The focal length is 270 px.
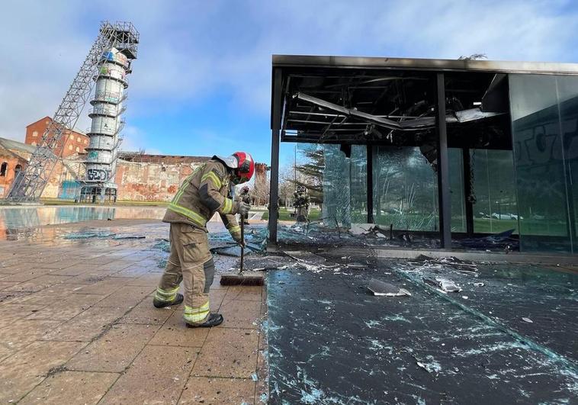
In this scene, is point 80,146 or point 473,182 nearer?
point 473,182

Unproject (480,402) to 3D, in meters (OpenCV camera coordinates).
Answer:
(1.06, 1.10, 1.50)

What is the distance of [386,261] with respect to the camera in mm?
5457

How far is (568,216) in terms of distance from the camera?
17.9 feet

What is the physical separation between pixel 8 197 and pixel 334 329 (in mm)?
36966

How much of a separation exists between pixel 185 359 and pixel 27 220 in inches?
592

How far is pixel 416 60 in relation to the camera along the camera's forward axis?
231 inches

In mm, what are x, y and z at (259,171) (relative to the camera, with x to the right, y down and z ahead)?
(-5688, -6057, 52594)

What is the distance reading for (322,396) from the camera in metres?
1.52

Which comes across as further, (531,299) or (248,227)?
(248,227)

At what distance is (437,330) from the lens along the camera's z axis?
2387 mm

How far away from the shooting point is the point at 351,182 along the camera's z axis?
37.0ft

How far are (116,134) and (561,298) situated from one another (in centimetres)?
4399

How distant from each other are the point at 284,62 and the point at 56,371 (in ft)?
19.8

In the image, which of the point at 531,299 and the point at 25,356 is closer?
the point at 25,356

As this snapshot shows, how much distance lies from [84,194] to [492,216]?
1706 inches

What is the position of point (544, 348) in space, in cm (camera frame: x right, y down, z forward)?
(195, 112, 207)

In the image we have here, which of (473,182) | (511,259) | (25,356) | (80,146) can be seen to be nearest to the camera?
(25,356)

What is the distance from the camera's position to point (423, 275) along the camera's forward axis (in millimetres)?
4320

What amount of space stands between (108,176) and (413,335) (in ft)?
138

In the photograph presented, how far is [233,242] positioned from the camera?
24.4ft

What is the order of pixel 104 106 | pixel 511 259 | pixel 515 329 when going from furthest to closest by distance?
pixel 104 106 → pixel 511 259 → pixel 515 329

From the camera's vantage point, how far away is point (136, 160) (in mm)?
52844
